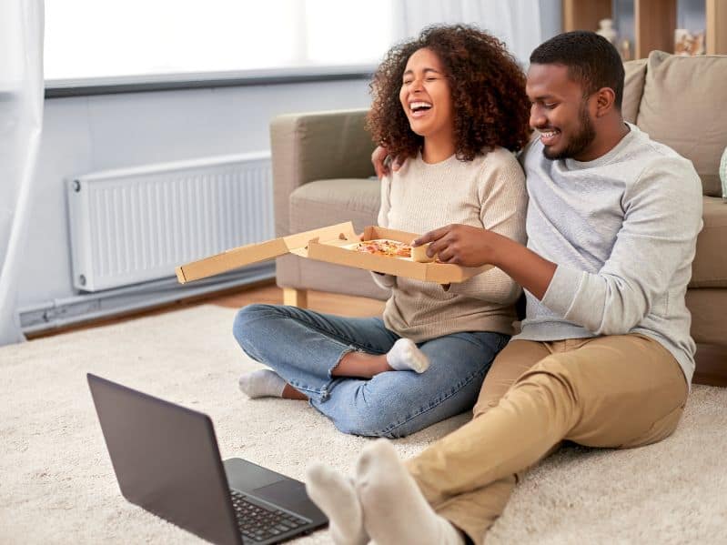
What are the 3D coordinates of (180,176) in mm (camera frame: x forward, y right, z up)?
(3205, -547, 286)

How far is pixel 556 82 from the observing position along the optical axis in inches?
69.6

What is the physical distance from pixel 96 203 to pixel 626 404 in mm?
1823

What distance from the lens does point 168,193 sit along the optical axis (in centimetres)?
318

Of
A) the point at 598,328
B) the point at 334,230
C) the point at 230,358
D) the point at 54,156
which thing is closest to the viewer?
the point at 598,328

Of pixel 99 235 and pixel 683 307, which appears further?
pixel 99 235

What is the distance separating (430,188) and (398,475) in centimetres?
87

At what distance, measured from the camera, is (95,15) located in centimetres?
305

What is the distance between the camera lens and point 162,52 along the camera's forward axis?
3227 millimetres

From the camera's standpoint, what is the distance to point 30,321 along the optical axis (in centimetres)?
299

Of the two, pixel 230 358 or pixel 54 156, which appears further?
pixel 54 156

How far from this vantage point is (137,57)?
10.4 feet

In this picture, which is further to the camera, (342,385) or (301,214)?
(301,214)

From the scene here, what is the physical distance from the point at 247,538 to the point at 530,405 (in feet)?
1.43

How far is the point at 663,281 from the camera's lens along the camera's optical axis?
170cm

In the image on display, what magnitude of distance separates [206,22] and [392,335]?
1.60m

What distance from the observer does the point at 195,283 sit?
339 cm

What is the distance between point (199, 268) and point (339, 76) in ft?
6.76

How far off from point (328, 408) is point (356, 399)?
0.08m

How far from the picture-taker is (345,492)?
1.25m

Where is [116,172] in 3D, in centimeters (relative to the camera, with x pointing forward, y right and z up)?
(306, -71, 29)

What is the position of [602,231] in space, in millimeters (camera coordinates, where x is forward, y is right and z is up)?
(1788, 399, 68)

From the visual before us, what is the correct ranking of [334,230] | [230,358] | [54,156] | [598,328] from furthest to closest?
1. [54,156]
2. [230,358]
3. [334,230]
4. [598,328]
